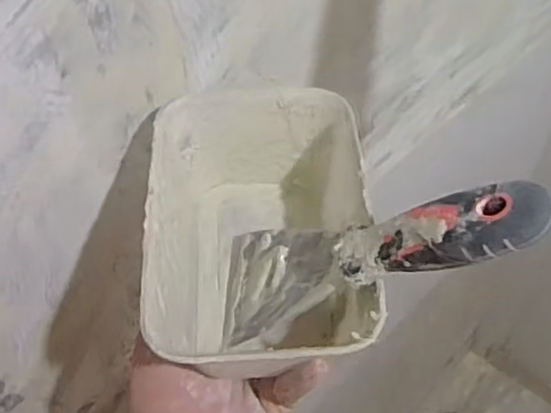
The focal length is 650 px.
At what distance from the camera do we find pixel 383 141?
27.70 inches

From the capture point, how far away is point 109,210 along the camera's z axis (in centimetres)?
43.9

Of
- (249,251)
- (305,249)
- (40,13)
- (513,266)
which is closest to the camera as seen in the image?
(40,13)

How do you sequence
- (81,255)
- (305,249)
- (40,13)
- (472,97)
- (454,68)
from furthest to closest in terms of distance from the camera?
(472,97) → (454,68) → (81,255) → (305,249) → (40,13)

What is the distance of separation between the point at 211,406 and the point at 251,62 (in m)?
0.238

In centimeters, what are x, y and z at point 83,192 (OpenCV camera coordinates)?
(-12.0, -0.9, 41.4)

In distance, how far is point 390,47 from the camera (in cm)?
61.0

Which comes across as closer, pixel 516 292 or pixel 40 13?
pixel 40 13

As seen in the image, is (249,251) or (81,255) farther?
(81,255)

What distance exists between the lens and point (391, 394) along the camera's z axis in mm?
1710

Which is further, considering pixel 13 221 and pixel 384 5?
pixel 384 5

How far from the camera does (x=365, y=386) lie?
1.702m

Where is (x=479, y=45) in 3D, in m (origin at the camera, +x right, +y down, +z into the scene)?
(0.239, -0.190, 0.761)

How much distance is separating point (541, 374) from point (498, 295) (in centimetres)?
22.4

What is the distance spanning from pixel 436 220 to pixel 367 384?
1.502 meters

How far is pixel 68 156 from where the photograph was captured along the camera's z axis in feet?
1.276

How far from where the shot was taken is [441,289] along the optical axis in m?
1.754

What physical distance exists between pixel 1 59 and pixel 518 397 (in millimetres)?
1661

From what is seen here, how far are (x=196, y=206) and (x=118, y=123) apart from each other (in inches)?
3.06

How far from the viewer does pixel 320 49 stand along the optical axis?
0.527 m

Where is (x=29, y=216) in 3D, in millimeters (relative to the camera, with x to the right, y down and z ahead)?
(-146, 6, 395)

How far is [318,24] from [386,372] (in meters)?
1.382

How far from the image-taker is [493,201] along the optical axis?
0.892 feet
